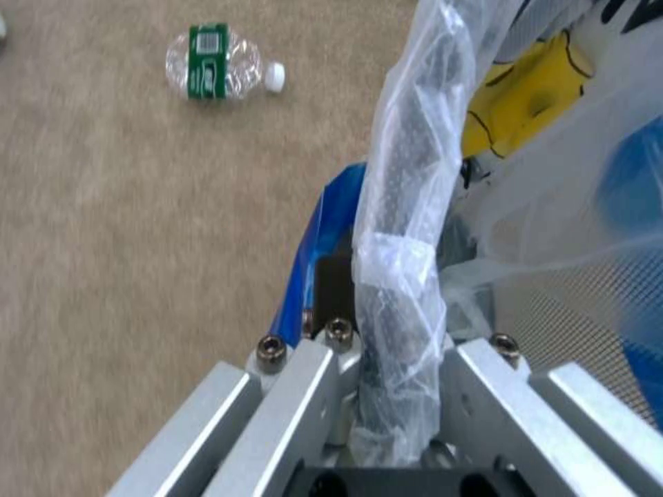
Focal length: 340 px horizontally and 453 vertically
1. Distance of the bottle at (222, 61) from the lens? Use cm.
The bottle at (222, 61) sits about 46.1 cm away.
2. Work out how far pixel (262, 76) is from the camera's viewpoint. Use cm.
It's 48.9 cm away.
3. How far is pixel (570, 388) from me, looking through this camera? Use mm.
Close to 78 mm.
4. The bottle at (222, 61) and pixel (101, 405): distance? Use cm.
Close to 34.8 cm.
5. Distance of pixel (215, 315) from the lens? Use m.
About 0.397 m from the camera.
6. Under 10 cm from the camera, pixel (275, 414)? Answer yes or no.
Yes.
